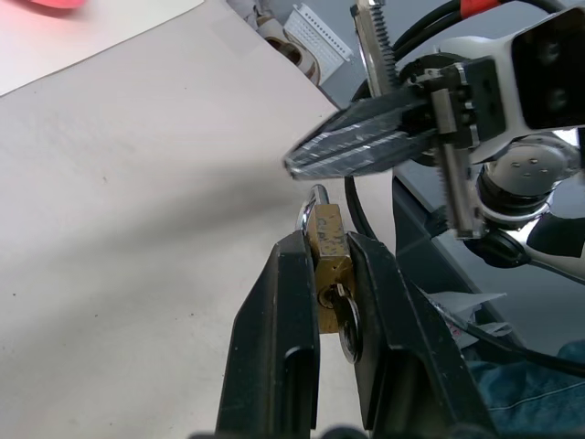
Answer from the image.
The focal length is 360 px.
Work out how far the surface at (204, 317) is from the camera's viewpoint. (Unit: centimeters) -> 22.0 centimeters
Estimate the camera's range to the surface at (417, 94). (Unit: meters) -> 0.148 meters
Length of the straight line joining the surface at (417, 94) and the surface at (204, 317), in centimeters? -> 16.8 centimeters
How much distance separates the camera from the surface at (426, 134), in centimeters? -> 14.9 centimeters
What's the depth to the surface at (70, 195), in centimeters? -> 20.6 centimeters
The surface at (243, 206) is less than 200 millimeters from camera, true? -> No
